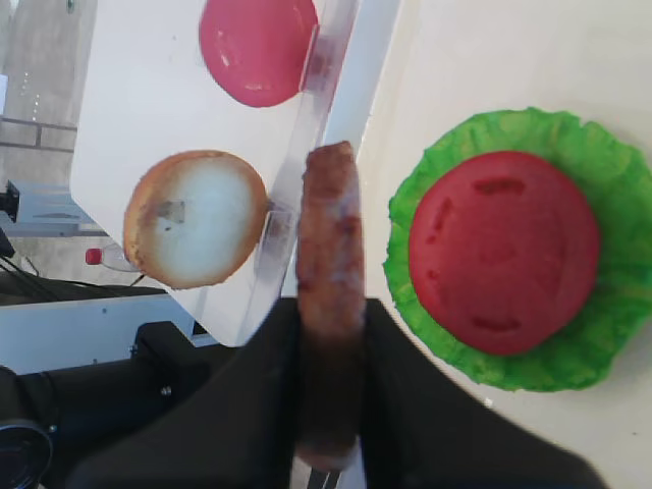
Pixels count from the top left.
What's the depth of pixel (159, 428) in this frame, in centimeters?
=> The depth is 6.7 cm.
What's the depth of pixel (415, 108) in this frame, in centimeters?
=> The depth is 27.3 cm.
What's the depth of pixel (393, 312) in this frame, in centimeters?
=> The depth is 27.8 cm.
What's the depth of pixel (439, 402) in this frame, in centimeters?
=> The depth is 7.4 cm.
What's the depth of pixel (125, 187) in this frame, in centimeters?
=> The depth is 54.4 cm.
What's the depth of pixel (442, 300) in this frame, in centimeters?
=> The depth is 22.1 cm.
